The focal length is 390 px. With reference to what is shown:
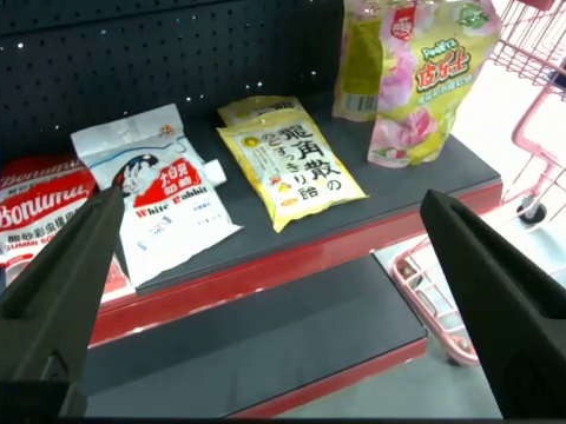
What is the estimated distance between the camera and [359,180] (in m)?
0.53

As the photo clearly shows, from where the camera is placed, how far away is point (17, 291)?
78 mm

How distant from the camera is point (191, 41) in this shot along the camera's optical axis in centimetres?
52.1

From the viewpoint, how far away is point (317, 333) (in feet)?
2.57

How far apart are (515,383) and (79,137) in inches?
19.08

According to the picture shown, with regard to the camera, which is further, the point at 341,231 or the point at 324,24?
the point at 324,24

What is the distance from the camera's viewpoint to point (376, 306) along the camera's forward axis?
836 millimetres

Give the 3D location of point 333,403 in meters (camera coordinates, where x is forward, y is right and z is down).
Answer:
(0.795, 0.101, 0.394)

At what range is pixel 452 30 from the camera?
1.580ft

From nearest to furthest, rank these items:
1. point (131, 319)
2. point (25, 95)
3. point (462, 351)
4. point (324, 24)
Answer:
point (131, 319), point (25, 95), point (324, 24), point (462, 351)

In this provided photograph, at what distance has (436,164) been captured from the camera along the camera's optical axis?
57.1 cm

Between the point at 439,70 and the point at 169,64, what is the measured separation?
13.80 inches

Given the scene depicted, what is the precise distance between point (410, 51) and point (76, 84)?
16.57 inches

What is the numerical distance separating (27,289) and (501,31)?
596 millimetres

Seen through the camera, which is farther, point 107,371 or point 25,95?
point 107,371

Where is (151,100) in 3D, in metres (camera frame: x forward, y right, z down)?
(0.552, -0.193, -0.163)

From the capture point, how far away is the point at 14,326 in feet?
0.23

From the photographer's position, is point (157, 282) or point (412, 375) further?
point (412, 375)

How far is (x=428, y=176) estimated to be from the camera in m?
0.55

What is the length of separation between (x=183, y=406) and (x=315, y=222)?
0.44 meters

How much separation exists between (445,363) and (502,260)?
895 millimetres

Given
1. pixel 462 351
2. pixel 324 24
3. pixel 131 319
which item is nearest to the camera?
pixel 131 319

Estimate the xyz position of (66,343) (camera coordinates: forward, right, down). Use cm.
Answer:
(8.1, -4.8, 2.9)
